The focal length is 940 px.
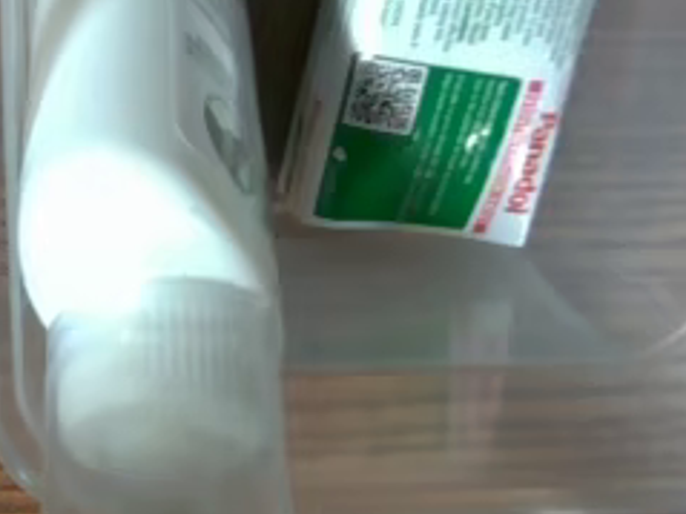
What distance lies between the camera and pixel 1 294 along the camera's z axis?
0.710 feet

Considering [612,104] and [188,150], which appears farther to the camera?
[612,104]

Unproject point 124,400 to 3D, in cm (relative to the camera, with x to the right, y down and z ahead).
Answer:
(-2.5, 1.6, 10.3)

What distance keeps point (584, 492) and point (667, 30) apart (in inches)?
5.04

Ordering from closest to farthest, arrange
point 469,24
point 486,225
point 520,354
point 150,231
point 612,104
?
point 150,231 → point 469,24 → point 486,225 → point 612,104 → point 520,354

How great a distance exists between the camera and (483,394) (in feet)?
0.852

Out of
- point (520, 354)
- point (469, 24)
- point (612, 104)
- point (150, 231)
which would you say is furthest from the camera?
point (520, 354)

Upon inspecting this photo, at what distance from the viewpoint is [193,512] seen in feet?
0.329

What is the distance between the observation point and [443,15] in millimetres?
178

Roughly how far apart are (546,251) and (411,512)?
83 mm

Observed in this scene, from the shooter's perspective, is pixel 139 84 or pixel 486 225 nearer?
pixel 139 84

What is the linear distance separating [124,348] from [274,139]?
0.117m

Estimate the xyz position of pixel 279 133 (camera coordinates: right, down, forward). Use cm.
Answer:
(-1.5, -2.8, 21.5)

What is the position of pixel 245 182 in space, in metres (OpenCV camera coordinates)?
(-0.013, -0.009, 0.118)

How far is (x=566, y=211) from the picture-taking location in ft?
0.799

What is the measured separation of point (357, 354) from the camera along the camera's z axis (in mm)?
246

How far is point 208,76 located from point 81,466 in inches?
2.00

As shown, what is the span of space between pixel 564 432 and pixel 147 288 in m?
0.187

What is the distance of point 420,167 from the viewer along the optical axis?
19.1cm

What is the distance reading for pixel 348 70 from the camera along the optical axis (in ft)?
0.590

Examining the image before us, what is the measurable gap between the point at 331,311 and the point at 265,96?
59mm

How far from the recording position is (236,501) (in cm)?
10.4
